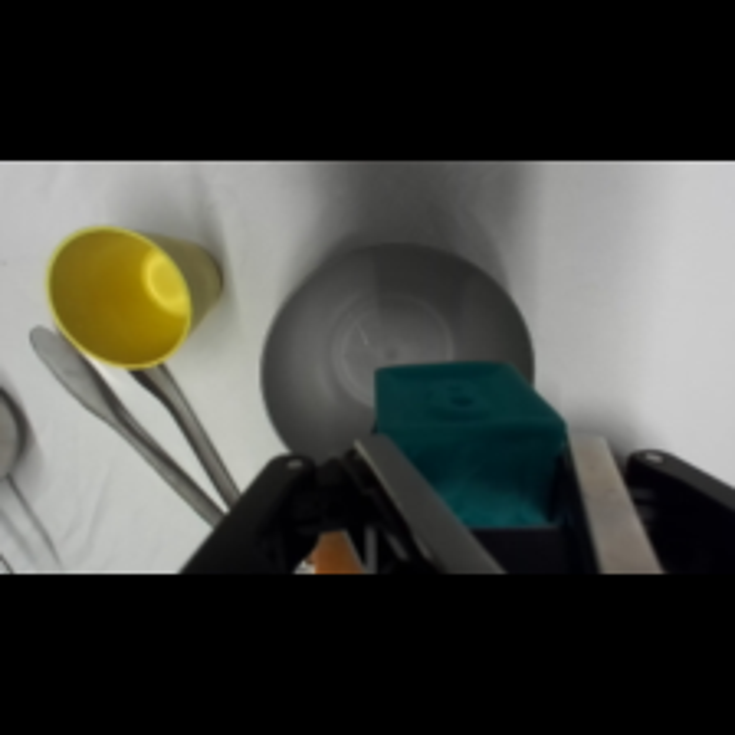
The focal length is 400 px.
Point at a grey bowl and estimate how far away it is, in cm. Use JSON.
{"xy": [362, 313], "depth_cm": 29.0}
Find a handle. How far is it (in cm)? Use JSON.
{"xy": [159, 382], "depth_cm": 30.5}
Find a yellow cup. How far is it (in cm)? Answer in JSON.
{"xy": [126, 300], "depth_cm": 27.1}
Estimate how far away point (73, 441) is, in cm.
33.5
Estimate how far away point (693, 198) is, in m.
0.270
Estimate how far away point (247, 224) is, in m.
0.278
